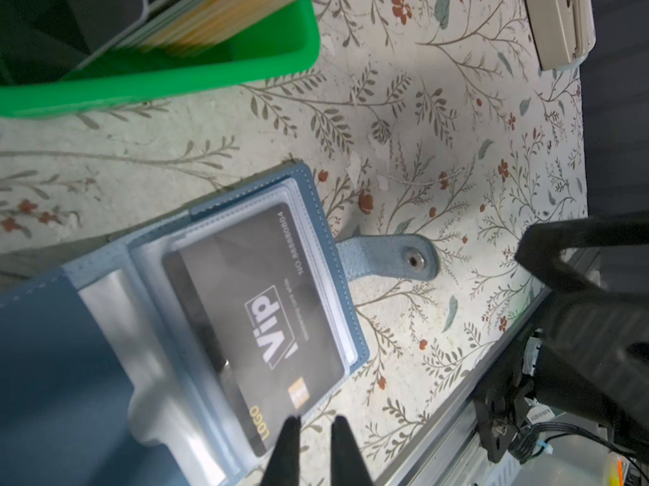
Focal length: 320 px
Q1. how much distance between gripper fingers and the dark credit card at (239, 275)
1: 5.9 centimeters
2: 12.8 centimeters
3: 27.5 centimeters
A1. 1

Q2. Can you tell how far the small green plastic tray at (277, 46) is from the camera?
1: 5.0 centimeters
2: 1.0 centimeters
3: 10.8 centimeters
4: 2.3 centimeters
A2. 3

Q3. What's the sideways correction so the jaws line up with the small green plastic tray at (277, 46) (cm)?
A3. 1.1 centimeters to the left

